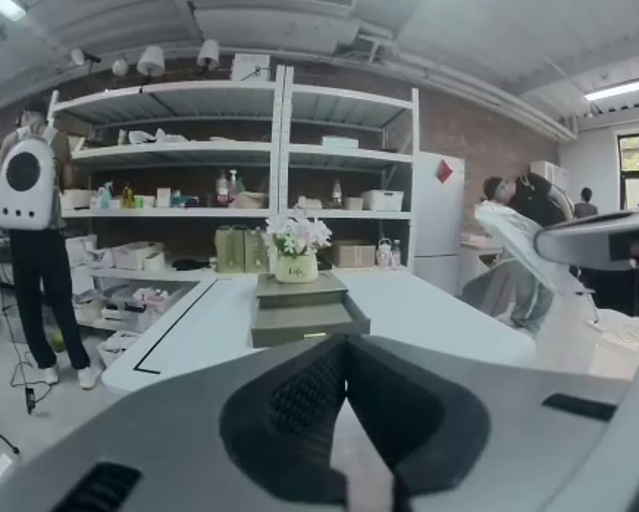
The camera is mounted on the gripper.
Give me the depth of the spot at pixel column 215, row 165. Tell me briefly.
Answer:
1.77 m, roughly.
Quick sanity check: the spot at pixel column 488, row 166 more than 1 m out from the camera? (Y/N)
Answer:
Y
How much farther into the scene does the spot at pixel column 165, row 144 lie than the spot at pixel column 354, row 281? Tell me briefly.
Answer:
0.36 m.
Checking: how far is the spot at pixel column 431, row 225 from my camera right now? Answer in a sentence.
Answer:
I'd say 1.63 m.
